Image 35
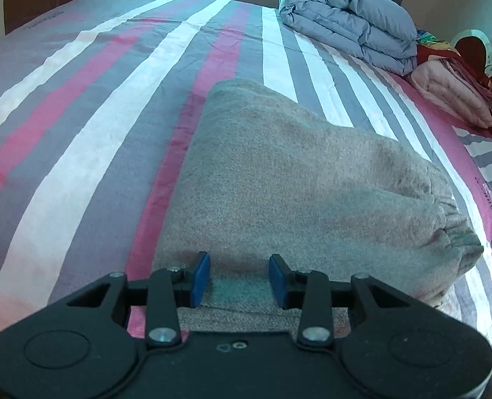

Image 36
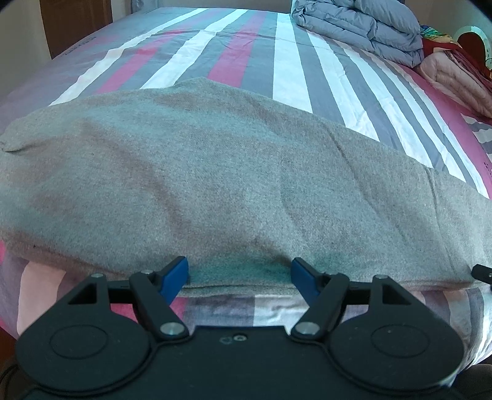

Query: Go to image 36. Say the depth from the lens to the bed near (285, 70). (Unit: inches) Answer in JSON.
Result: {"estimate_in": 13.0}
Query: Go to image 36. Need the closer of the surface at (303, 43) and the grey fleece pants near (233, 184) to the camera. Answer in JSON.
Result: {"estimate": "grey fleece pants near (233, 184)"}
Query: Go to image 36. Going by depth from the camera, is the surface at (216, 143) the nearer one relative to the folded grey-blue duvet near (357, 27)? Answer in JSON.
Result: {"estimate": true}
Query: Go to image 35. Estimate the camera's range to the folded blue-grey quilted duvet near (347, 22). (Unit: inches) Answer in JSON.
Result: {"estimate_in": 25.7}
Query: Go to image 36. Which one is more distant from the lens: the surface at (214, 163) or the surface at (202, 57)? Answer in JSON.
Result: {"estimate": "surface at (202, 57)"}
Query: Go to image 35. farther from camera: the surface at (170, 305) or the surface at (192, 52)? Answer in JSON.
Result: {"estimate": "surface at (192, 52)"}
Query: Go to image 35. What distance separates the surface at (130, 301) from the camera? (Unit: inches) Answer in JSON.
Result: {"estimate_in": 3.4}
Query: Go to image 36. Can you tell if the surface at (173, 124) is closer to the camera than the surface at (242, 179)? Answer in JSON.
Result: {"estimate": false}
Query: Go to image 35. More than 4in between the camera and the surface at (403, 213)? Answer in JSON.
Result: {"estimate": true}
